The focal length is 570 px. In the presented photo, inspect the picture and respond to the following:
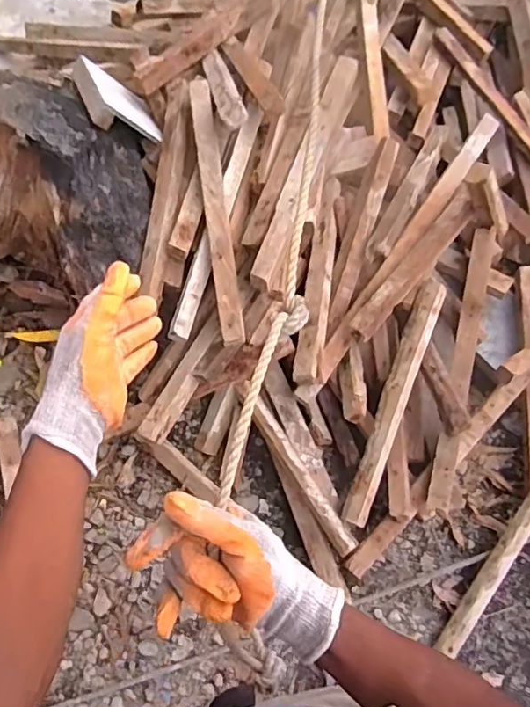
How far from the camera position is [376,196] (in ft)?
4.916

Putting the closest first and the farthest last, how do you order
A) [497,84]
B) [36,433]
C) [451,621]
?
[36,433]
[451,621]
[497,84]

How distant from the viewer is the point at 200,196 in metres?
1.484

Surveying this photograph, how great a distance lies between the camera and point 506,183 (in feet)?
5.920

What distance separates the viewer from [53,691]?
122.5cm

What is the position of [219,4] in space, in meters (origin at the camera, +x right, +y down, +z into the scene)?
(-0.151, -1.120, 2.054)

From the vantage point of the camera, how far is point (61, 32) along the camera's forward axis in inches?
82.09

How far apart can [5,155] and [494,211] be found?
1.173m

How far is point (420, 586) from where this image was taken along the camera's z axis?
1320 mm

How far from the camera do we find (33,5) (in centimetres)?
228.3

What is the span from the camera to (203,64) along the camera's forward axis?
1718 mm

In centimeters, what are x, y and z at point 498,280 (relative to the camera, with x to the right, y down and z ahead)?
(63.6, -18.7, 160.0)

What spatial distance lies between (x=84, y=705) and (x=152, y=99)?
62.03 inches

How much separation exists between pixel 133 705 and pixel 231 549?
107.2cm

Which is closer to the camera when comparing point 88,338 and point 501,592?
point 88,338

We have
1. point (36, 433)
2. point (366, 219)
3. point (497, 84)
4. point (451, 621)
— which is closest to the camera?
point (36, 433)

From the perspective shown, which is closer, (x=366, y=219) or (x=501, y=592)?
(x=501, y=592)

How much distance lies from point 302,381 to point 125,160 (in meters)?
0.746

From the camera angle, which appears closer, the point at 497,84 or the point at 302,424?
the point at 302,424

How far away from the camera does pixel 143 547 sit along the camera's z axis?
0.402 meters

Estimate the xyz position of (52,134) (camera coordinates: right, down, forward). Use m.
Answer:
(-0.498, -0.500, 1.414)

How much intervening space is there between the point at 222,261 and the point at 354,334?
1.160 feet

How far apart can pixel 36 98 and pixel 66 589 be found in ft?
4.519
